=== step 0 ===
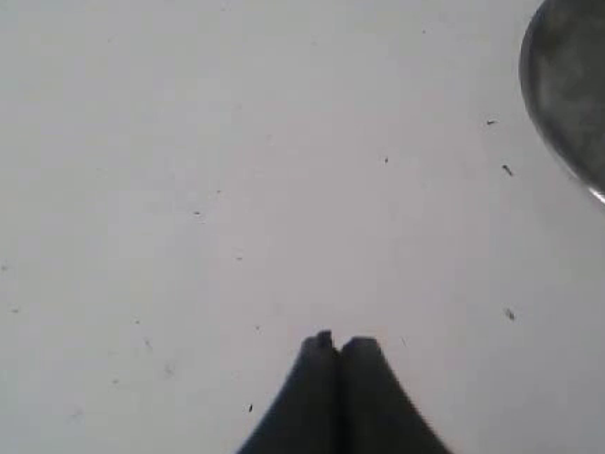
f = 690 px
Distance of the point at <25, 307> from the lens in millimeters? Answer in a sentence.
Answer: That's 289mm.
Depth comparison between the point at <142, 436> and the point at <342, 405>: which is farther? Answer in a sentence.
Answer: I think the point at <142, 436>.
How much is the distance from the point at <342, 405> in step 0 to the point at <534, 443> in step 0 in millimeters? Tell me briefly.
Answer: Best guess: 147mm.
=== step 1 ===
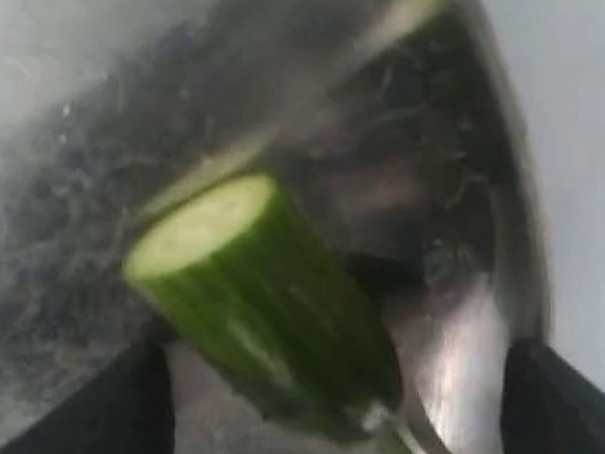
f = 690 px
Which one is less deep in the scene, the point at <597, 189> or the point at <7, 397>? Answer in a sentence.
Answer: The closer one is the point at <7, 397>.
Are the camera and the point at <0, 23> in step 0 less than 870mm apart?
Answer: Yes.
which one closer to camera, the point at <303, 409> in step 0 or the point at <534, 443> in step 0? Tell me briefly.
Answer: Closer: the point at <303, 409> in step 0
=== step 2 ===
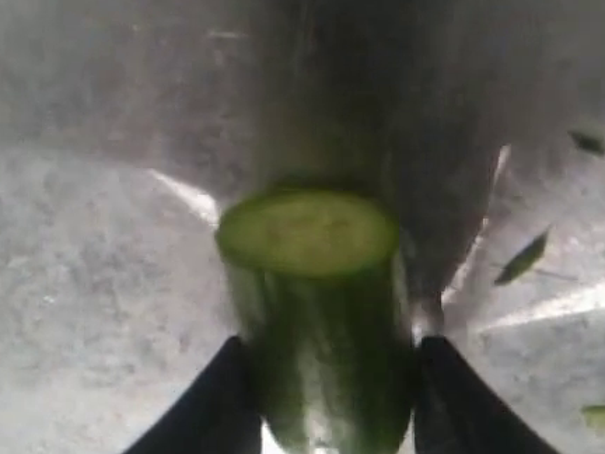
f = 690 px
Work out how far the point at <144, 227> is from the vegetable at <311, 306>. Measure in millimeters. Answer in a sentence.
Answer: They're about 35mm apart.
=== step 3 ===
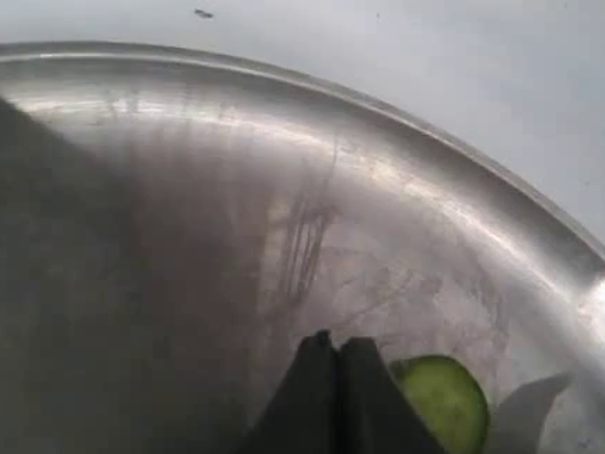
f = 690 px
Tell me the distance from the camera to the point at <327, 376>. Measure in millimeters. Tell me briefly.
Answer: Depth: 100mm.
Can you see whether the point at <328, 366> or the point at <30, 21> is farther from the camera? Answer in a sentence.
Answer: The point at <30, 21> lies farther out.
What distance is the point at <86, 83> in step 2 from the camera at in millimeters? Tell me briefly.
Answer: Somewhere near 101mm.
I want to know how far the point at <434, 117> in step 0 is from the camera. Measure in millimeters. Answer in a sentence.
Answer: Its depth is about 330mm.
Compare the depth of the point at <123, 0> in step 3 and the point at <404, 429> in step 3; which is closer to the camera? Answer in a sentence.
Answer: The point at <404, 429> in step 3 is closer to the camera.
